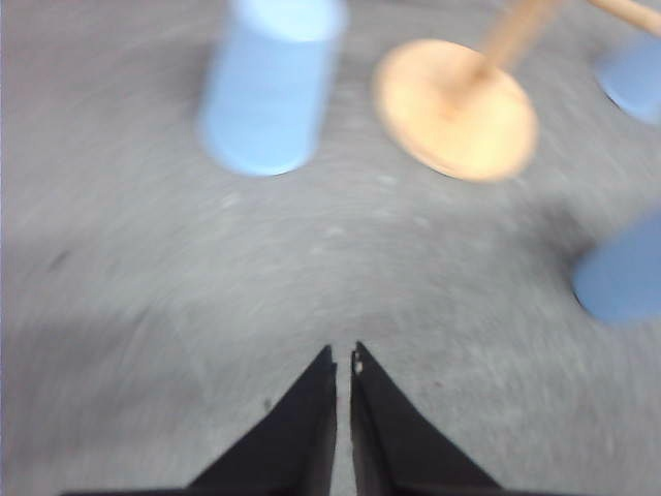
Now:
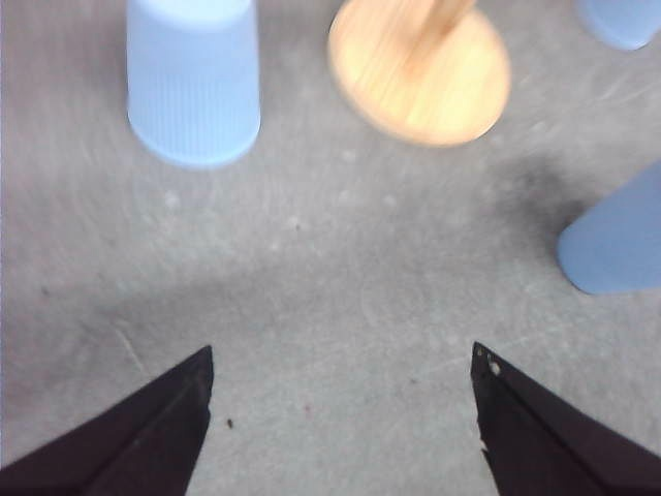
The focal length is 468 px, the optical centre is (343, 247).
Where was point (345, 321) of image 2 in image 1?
[376, 324]
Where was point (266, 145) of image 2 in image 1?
[315, 163]
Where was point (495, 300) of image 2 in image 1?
[515, 320]
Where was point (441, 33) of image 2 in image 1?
[475, 86]
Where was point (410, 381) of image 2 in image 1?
[435, 384]
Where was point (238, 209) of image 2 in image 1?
[286, 214]
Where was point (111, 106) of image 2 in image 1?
[184, 118]
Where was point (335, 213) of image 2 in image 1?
[371, 227]
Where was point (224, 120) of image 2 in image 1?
[285, 134]
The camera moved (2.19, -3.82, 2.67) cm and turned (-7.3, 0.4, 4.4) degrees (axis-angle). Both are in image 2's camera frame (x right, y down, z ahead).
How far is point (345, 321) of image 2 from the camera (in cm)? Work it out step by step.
Match in image 1: (376, 324)
Lens distortion: small
With the camera's turn undone = (376, 324) rotated by (7.3, -0.4, -4.4) degrees = (376, 261)
Parallax in y = 261 - 321 = -60 px
Pixels from centre = 261 - 247 = 14 px
Depth = (focal length * move down - pixels from centre * move ahead) / parallax = (468 * (-3.82) - 14 * 2.67) / (-60) = (-1787.76 - 37.38) / (-60) = -1825.14 / (-60) = 30.4 cm
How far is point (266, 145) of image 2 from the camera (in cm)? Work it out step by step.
Match in image 1: (315, 163)
Lens distortion: small
With the camera's turn undone = (315, 163) rotated by (7.3, -0.4, -4.4) degrees = (302, 102)
Parallax in y = 102 - 145 = -43 px
Pixels from centre = 102 - 247 = -145 px
Depth = (focal length * move down - pixels from centre * move ahead) / parallax = (468 * (-3.82) - (-145) * 2.67) / (-43) = (-1787.76 - (-387.15)) / (-43) = -1400.61 / (-43) = 32.6 cm
